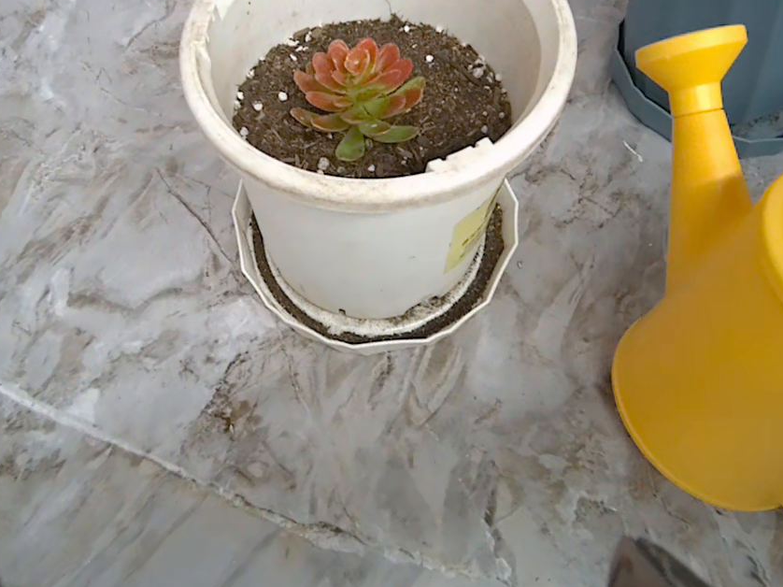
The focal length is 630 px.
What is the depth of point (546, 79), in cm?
25.0
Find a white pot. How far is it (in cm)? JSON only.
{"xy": [368, 242], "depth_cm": 27.1}
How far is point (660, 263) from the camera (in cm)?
35.4
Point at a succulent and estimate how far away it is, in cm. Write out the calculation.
Pixel: (356, 82)
Edge pixels: (321, 52), (398, 142)
Apparent span = √((398 - 321)² + (142 - 52)²) = 118 px
True span ≈ 5.5 cm
Depth = focal length · true span / apparent span = 630 · 5.5 / 118 = 29.4 cm
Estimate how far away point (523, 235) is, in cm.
37.1
